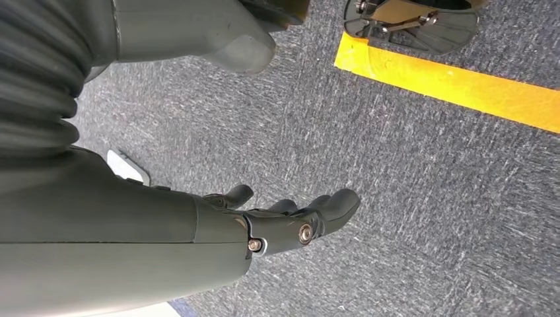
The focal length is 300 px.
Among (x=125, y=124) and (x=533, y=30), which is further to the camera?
(x=125, y=124)

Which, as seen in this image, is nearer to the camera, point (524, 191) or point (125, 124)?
point (524, 191)

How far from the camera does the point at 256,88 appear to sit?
60.9cm

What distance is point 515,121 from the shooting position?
1.266 feet

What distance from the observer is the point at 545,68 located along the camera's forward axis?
365mm

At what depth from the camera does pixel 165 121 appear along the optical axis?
0.777 metres

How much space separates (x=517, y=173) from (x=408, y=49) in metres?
0.228

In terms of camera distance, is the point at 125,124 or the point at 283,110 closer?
the point at 283,110

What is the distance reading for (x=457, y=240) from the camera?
17.32 inches

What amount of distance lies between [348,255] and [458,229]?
0.189m

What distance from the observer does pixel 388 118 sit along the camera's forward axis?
0.475m

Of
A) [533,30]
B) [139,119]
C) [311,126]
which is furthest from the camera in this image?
[139,119]

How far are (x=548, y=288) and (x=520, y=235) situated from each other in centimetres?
7.3

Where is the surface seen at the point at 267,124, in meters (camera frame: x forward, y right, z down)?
(0.602, -0.029, -0.066)

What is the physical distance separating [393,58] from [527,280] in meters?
0.366

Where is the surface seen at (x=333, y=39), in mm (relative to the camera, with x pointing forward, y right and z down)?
(510, 91, -203)

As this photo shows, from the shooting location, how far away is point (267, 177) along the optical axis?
61.5 cm

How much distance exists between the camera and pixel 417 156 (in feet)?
1.501

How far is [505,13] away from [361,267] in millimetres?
436

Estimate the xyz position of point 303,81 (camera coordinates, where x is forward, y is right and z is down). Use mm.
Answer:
(550, 41, -140)

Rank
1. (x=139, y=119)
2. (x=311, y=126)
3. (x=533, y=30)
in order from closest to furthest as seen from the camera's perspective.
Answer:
(x=533, y=30), (x=311, y=126), (x=139, y=119)

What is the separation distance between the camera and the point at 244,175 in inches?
25.48

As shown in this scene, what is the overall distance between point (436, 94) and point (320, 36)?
21.8 cm
